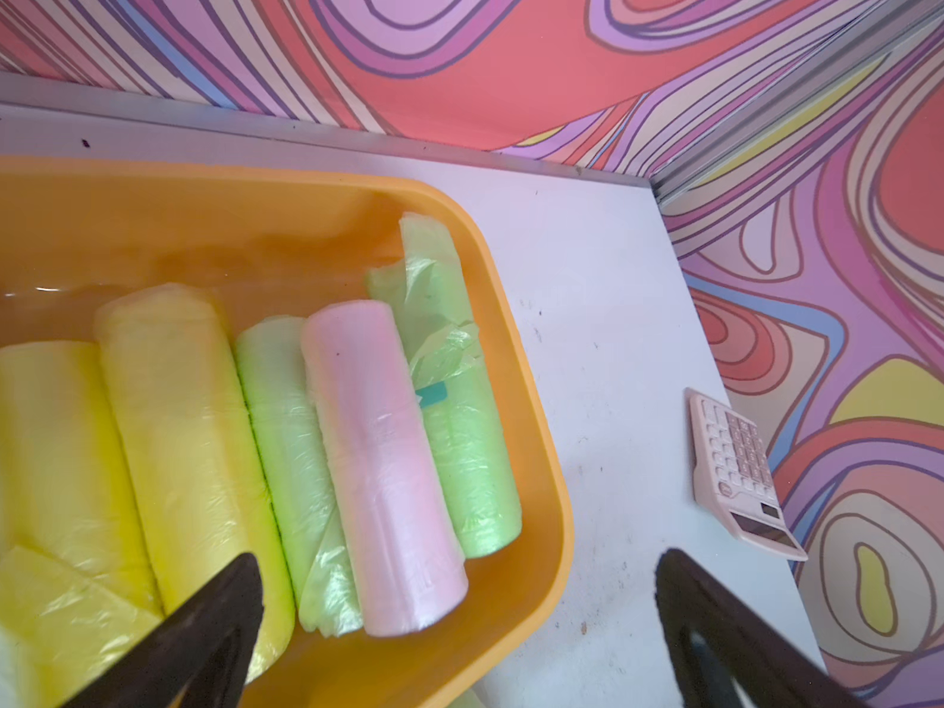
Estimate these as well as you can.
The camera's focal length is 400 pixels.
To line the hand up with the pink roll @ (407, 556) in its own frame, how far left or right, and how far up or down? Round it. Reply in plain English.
To line the gripper up with the pink roll @ (407, 556) in its own frame, it should move 2 centimeters left and 6 centimeters down.
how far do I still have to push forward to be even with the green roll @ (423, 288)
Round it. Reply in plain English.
For the fingertips to be even with the green roll @ (423, 288), the arm must advance 14 centimeters.
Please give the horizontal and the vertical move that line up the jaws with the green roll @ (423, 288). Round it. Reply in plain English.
To center the green roll @ (423, 288) on the tool axis, the gripper moves 2 centimeters left and 2 centimeters up.
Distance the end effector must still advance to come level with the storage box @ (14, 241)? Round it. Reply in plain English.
For the fingertips to be even with the storage box, the arm must advance 11 centimeters.
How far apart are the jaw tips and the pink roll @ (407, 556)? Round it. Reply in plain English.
Measured from the fingertips, the pink roll @ (407, 556) is 8 centimeters away.
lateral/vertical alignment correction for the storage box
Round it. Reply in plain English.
To center the storage box on the tool axis, the gripper moves 19 centimeters left and 5 centimeters up.
